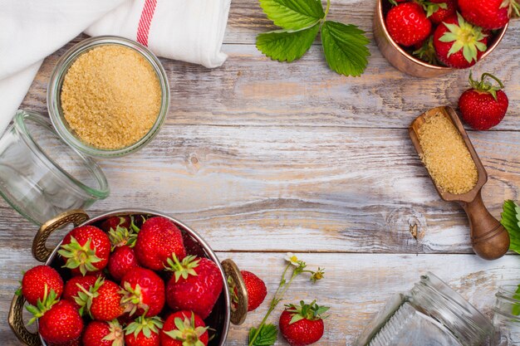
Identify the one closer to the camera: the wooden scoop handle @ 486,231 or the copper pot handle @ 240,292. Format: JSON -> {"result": "copper pot handle"}
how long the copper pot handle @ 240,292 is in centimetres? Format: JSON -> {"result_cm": 4.4}
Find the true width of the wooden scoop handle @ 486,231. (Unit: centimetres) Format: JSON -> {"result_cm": 2.5}
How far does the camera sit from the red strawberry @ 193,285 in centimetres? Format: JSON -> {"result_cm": 60.7}
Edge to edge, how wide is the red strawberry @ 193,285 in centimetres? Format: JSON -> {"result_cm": 4.2}
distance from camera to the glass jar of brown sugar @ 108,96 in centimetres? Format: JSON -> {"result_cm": 68.3}
